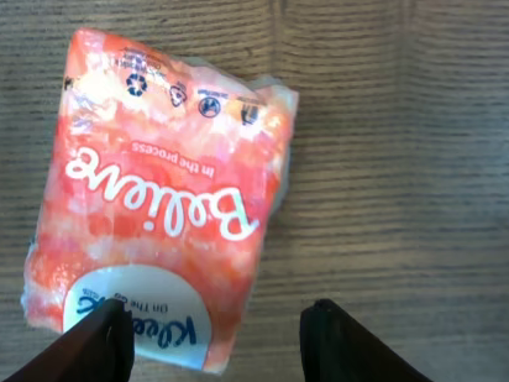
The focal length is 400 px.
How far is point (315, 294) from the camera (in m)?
0.126
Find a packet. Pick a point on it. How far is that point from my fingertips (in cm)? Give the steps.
Where the fingertips would meet: pixel (217, 321), depth: about 9.5 cm
Packet: pixel (169, 158), depth: about 8.9 cm
Forward = object depth - fingertip depth = 8.9 - 9.5 = -0.6 cm
Right of the fingertips: about -1.0 cm
Down from the fingertips: about -3.8 cm
Distance = sqrt(forward^2 + right^2 + down^2) = sqrt((-0.6)^2 + (-1.0)^2 + (-3.8)^2) = 4.0 cm
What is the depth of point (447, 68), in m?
0.115
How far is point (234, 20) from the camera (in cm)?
11.2
